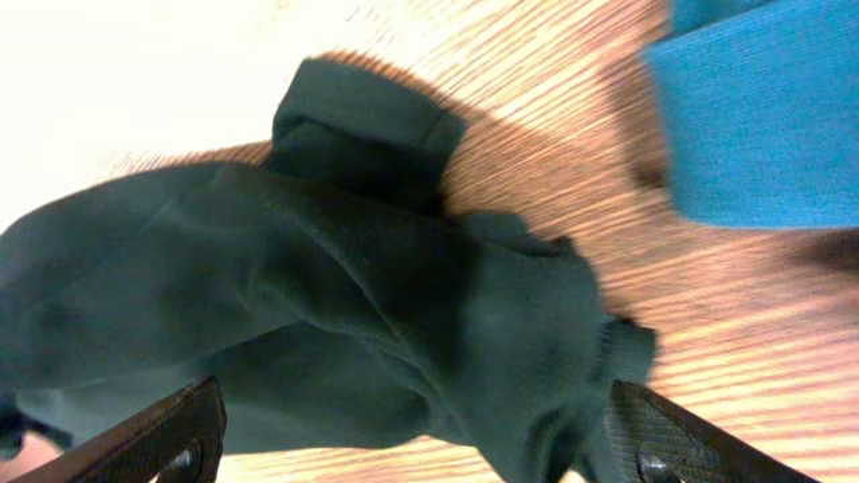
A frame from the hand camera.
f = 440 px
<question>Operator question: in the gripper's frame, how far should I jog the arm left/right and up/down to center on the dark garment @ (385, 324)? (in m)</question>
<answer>left 0.014 m, down 0.020 m</answer>
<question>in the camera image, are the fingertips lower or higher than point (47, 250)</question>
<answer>lower</answer>
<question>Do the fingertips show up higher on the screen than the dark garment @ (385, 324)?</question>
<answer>no</answer>
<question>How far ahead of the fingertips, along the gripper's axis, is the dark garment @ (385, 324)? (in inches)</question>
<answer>2.2 in</answer>
